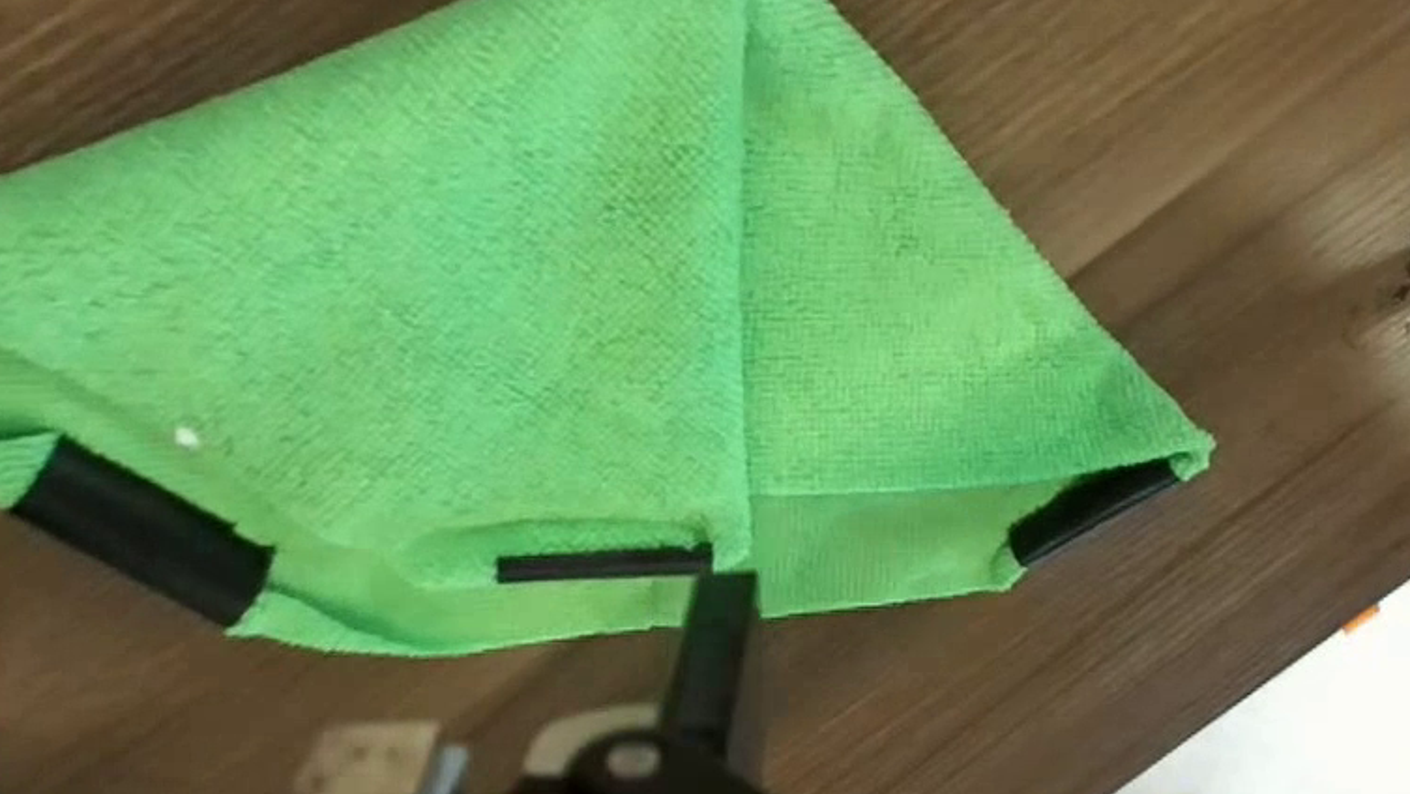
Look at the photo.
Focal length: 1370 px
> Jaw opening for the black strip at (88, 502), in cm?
1.9
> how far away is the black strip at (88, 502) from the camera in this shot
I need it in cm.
28.5
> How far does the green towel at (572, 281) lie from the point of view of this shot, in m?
0.283
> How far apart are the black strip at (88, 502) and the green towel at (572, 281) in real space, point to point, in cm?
11.1
